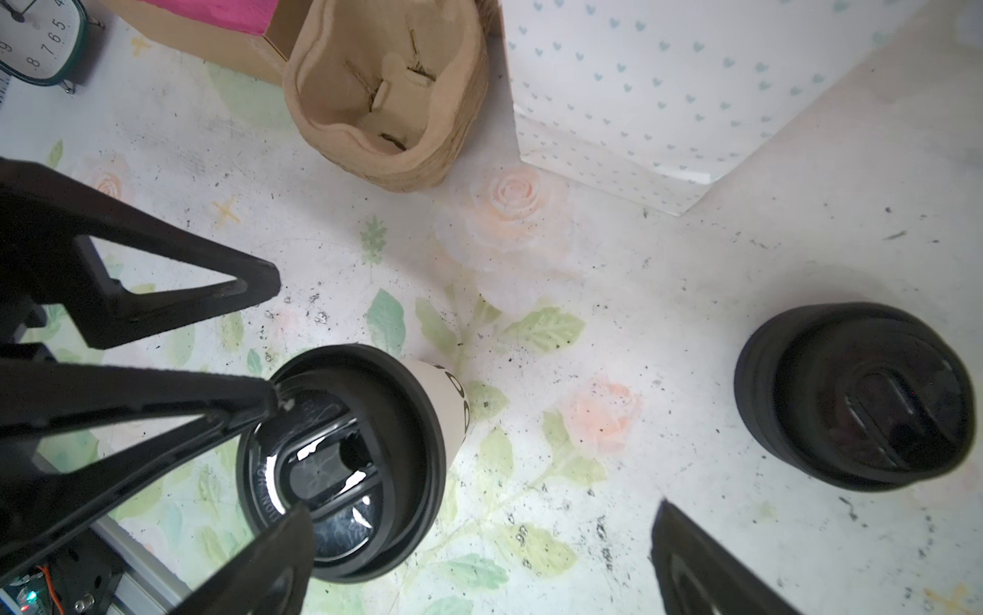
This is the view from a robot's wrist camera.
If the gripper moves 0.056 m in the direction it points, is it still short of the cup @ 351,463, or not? Nope
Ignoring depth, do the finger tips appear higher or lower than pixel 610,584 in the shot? Higher
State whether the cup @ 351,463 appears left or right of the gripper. left
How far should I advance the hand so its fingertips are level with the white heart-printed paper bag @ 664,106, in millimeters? 94
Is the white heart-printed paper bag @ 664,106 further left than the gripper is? Nope
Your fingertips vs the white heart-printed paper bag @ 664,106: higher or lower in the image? Lower
